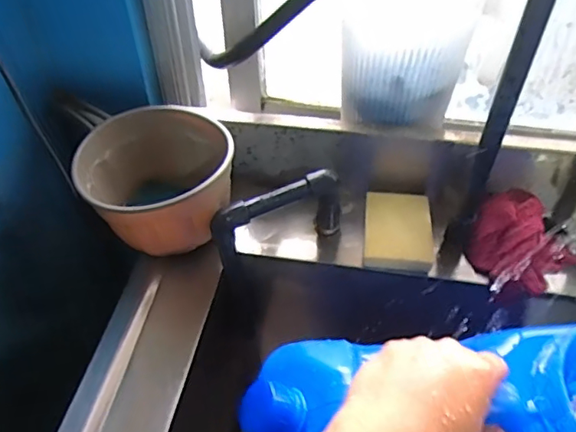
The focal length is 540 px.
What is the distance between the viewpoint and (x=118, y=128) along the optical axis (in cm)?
62.9

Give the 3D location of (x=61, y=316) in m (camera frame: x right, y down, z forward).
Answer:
(-0.311, 0.138, 0.731)

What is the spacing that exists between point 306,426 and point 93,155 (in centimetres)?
40.4

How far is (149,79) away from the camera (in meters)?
0.657

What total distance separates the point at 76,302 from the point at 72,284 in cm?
2.9

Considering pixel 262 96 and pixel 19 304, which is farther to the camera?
pixel 262 96

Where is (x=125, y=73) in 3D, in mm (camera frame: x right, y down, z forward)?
(-212, -185, 694)

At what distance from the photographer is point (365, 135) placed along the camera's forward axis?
0.624m

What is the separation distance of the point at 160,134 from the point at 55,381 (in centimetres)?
37.2

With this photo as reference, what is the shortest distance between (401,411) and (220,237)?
0.297 meters

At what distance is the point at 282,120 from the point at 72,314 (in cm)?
39.9

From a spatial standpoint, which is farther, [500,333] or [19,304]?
[19,304]

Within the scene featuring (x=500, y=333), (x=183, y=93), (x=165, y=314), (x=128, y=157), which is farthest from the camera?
(x=183, y=93)

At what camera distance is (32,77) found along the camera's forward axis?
64.0 cm

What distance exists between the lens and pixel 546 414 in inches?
14.38

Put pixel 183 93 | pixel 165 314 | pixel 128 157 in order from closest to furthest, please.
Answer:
1. pixel 165 314
2. pixel 128 157
3. pixel 183 93

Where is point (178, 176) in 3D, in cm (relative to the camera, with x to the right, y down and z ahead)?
(-14.0, -5.1, 68.6)

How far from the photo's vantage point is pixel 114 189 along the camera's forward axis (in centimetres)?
64.3

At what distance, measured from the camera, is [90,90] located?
68.3cm

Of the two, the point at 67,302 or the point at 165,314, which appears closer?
the point at 165,314

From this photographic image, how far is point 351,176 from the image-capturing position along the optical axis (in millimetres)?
678

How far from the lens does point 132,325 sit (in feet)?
1.826

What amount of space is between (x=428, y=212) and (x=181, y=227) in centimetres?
28.0
